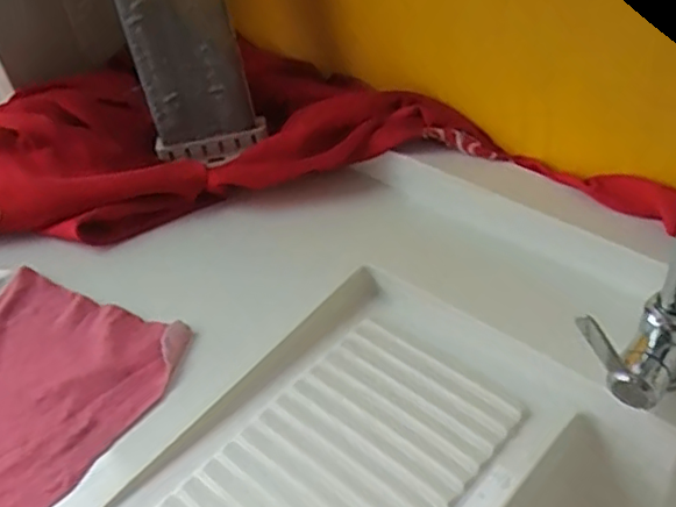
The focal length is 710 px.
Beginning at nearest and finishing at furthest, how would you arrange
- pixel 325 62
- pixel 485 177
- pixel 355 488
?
pixel 355 488 < pixel 485 177 < pixel 325 62

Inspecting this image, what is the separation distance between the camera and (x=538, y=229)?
793 mm

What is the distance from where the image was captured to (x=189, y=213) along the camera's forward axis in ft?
2.607

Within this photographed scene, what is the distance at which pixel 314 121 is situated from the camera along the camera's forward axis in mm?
781

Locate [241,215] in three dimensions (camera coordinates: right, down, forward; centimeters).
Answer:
(-10.7, -4.2, 77.8)

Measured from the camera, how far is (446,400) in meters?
0.629

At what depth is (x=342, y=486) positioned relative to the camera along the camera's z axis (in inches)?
22.33

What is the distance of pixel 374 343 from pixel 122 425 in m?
0.242

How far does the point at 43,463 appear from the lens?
59.5cm

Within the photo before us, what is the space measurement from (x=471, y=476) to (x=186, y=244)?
1.288 feet

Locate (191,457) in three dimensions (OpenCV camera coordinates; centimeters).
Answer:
(-12.5, 17.4, 59.9)

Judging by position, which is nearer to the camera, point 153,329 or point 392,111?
point 153,329

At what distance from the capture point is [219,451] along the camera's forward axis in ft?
1.970

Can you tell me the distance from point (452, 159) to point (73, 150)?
0.446m

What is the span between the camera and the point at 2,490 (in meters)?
0.578

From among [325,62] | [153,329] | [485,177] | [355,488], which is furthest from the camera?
[325,62]

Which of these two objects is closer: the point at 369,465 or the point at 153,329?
the point at 369,465

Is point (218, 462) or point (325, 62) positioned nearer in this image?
point (218, 462)

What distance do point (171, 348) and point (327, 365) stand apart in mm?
147

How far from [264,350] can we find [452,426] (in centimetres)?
18.5

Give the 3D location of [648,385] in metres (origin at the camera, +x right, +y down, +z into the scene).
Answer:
(0.232, 0.099, 0.533)

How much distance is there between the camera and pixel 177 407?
2.047 ft

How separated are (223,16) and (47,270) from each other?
344 millimetres
